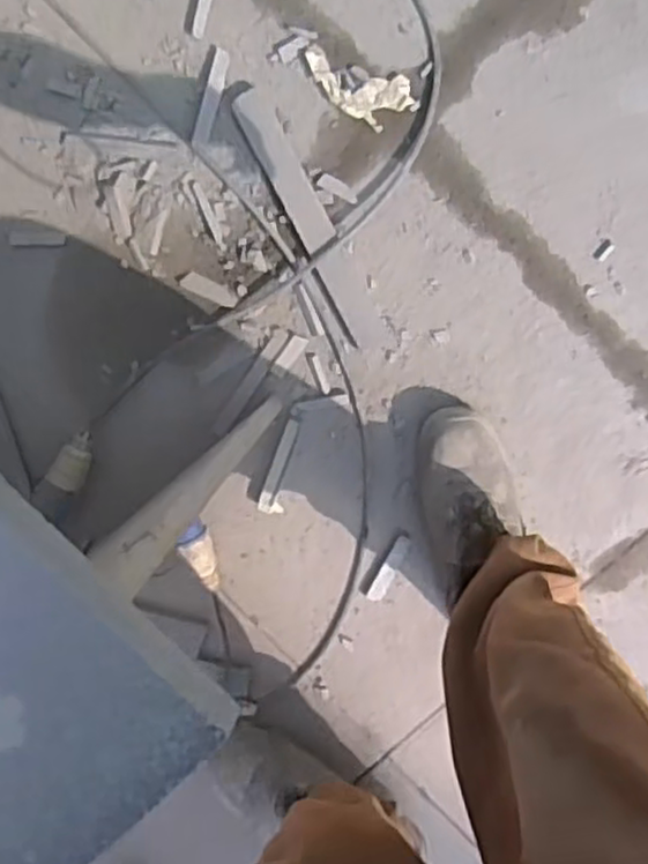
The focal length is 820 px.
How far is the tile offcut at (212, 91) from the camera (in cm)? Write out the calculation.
Endpoints: (221, 47), (199, 147)
True size ≈ 12.6 cm
Apparent size = √((221 − 199)² + (147 − 47)²) = 102 px
Distance from the camera = focal length × true size ÷ apparent size = 820 × 12.6 ÷ 102 = 101.3 cm
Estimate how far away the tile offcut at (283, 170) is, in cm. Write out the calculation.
Endpoints: (242, 91), (322, 246)
True size ≈ 21.6 cm
Apparent size = √((322 − 242)² + (246 − 91)²) = 174 px
Distance from the camera = focal length × true size ÷ apparent size = 820 × 21.6 ÷ 174 = 101.8 cm
